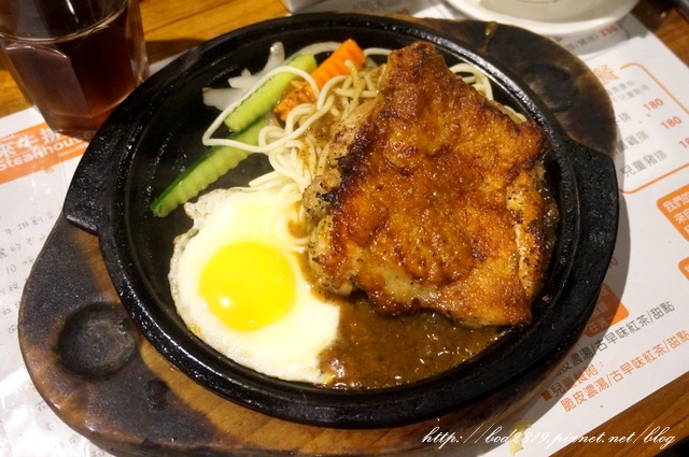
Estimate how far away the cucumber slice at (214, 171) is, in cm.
38.1
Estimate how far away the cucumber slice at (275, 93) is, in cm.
40.1
